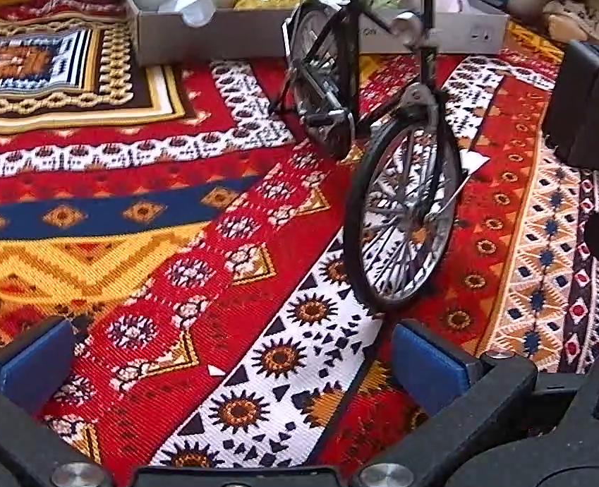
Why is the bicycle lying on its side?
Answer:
The bicycle isn't lying on its side; it is standing upright.
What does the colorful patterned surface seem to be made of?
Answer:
Woven fabric
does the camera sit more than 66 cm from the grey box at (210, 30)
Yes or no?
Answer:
no
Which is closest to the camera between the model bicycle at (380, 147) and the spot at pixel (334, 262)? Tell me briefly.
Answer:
Should be the model bicycle at (380, 147).
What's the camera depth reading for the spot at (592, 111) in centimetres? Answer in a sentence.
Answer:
It's roughly 26 cm from the lens.
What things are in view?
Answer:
A black model bicycle, a patterned cloth, a shallow grey box holding some items, a black object at the right edge, and the gripper's jaws with blue pads.
